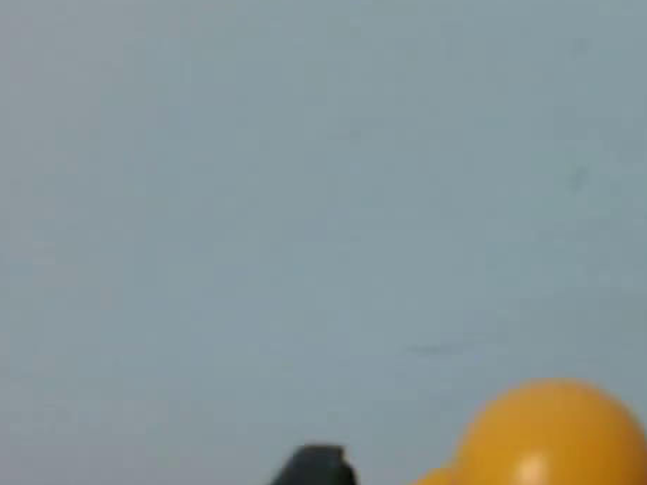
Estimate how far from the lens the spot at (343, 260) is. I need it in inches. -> Depth: 18.8 in.
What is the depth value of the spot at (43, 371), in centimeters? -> It's about 53.2 cm away.
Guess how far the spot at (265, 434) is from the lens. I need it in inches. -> It's about 21.1 in away.
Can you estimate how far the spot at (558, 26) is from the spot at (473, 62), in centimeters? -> About 3.1 cm.
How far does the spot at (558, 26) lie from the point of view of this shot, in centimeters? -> Roughly 40.6 cm from the viewpoint.
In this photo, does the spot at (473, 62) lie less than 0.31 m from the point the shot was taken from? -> no
